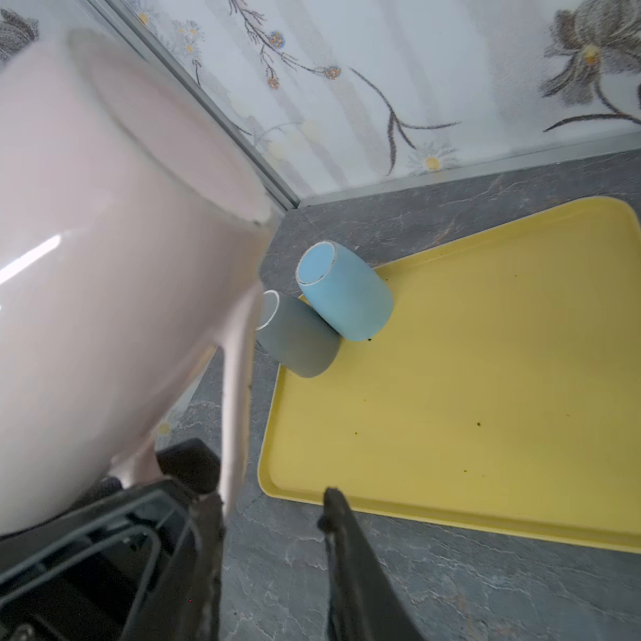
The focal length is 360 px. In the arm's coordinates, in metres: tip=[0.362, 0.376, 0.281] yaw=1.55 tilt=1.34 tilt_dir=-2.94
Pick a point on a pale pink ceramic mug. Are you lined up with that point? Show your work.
Pale pink ceramic mug: pixel (55, 283)
Spot straight below the gripper: (548, 619)
Error right in the picture ≈ 0.016 m, ignoring height (the point only appears left of the landing spot because of the viewpoint)
Error up in the picture ≈ 0.015 m
Picture right, in the arm's axes = (cos(yaw), sin(yaw)) = (cos(1.55), sin(1.55)) = (0.021, 1.000)
Picture up, in the arm's axes = (-sin(yaw), cos(yaw)) = (-1.000, 0.021)
Move = error right × picture right + error up × picture up = 0.016 × (0.021, 1.000) + 0.015 × (-1.000, 0.021) = (-0.015, 0.016) m
New position = tip + move = (0.362, 0.376) + (-0.015, 0.016) = (0.347, 0.392) m
Length of the move = √((-0.015)² + 0.016²) = 0.022 m
Lined up (within 0.02 m)? 0.022 ≥ 0.02, so no
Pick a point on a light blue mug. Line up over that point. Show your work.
Light blue mug: pixel (348, 295)
Spot straight below the gripper: (548, 619)
Error right in the picture ≈ -0.049 m
Error up in the picture ≈ 0.259 m
Picture right, in the arm's axes = (cos(yaw), sin(yaw)) = (cos(1.55), sin(1.55)) = (0.021, 1.000)
Picture up, in the arm's axes = (-sin(yaw), cos(yaw)) = (-1.000, 0.021)
Move = error right × picture right + error up × picture up = -0.049 × (0.021, 1.000) + 0.259 × (-1.000, 0.021) = (-0.260, -0.044) m
New position = tip + move = (0.362, 0.376) + (-0.260, -0.044) = (0.102, 0.332) m
Length of the move = √((-0.260)² + (-0.044)²) = 0.264 m
Lined up before moving (within 0.02 m)? 0.264 ≥ 0.02, so no
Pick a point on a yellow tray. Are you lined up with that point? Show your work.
Yellow tray: pixel (518, 412)
Spot straight below the gripper: (548, 619)
Error right in the picture ≈ 0.040 m, ignoring height (the point only appears left of the landing spot because of the viewpoint)
Error up in the picture ≈ 0.121 m
Picture right, in the arm's axes = (cos(yaw), sin(yaw)) = (cos(1.55), sin(1.55)) = (0.021, 1.000)
Picture up, in the arm's axes = (-sin(yaw), cos(yaw)) = (-1.000, 0.021)
Move = error right × picture right + error up × picture up = 0.040 × (0.021, 1.000) + 0.121 × (-1.000, 0.021) = (-0.120, 0.043) m
New position = tip + move = (0.362, 0.376) + (-0.120, 0.043) = (0.242, 0.419) m
Length of the move = √((-0.120)² + 0.043²) = 0.127 m
Lined up (within 0.02 m)? 0.127 ≥ 0.02, so no
